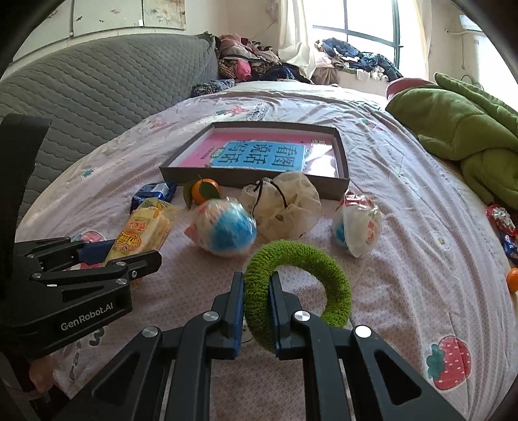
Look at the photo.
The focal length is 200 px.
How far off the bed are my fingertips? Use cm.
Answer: 3cm.
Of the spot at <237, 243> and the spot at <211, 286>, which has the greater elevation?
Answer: The spot at <237, 243>.
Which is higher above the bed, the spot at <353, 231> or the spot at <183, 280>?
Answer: The spot at <353, 231>.
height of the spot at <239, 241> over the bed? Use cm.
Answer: 3cm.
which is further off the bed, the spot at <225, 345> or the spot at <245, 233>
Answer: The spot at <225, 345>.
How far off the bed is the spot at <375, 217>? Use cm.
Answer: 3cm.
